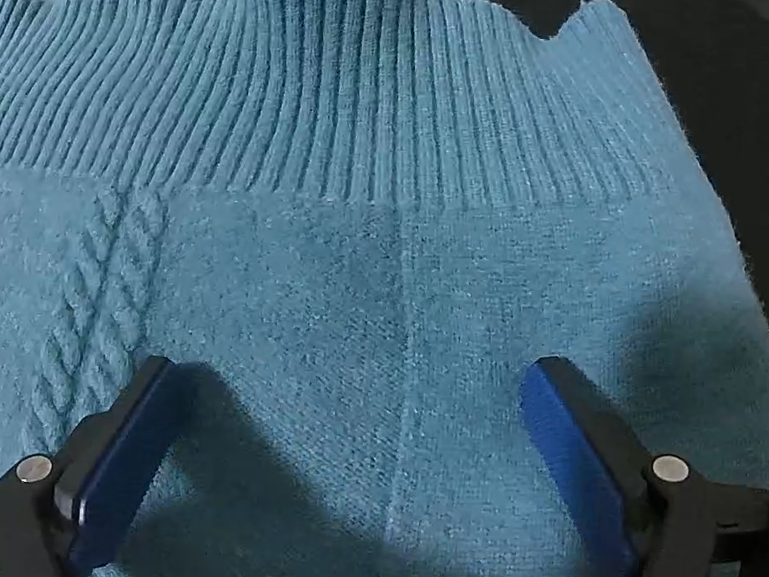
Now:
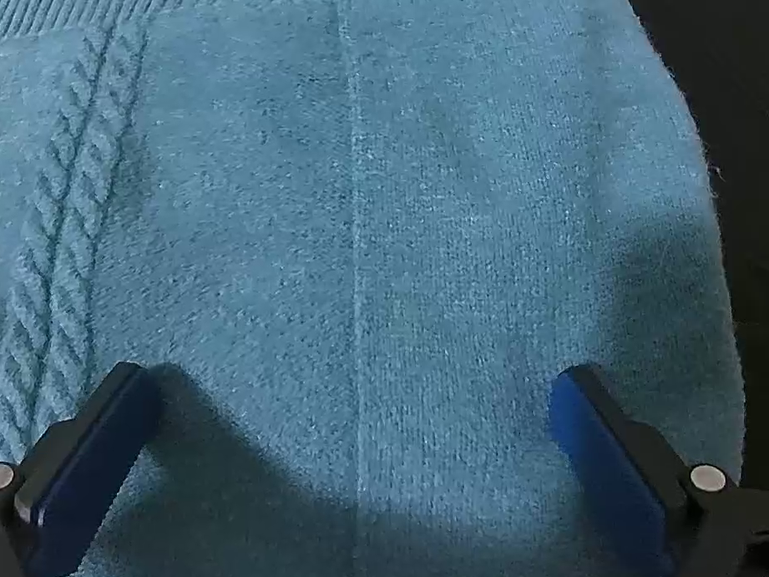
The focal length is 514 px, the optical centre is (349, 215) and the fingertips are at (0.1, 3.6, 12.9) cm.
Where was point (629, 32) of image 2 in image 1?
[731, 278]
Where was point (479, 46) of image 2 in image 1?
[561, 307]
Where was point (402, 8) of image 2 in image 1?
[477, 236]
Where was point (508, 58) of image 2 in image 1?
[591, 330]
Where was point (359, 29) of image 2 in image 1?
[424, 258]
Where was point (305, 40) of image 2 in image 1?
[358, 269]
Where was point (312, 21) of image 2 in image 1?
[369, 238]
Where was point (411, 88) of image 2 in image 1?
[477, 351]
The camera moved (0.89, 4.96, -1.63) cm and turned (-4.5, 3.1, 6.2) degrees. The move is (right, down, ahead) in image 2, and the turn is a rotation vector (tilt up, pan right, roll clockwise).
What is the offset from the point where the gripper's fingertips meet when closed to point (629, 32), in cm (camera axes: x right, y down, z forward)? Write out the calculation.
Same point in image 1: (731, 278)
Lens distortion: too large to triangulate
Depth ≈ 13.9 cm
Right of the camera ≈ 9.0 cm
Down from the camera ≈ -5.9 cm
Offset = (right, down, depth) - fingertips = (9.0, -5.9, 13.9) - (0.1, 3.6, 12.9) = (8.9, -9.5, 1.0) cm
Between the fingers? no
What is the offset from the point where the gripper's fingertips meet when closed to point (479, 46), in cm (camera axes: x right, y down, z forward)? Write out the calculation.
Same point in image 1: (561, 307)
Lens distortion: too large to triangulate
Depth ≈ 14.7 cm
Right of the camera ≈ 4.0 cm
Down from the camera ≈ -5.1 cm
Offset = (right, down, depth) - fingertips = (4.0, -5.1, 14.7) - (0.1, 3.6, 12.9) = (3.9, -8.7, 1.8) cm
Between the fingers? no
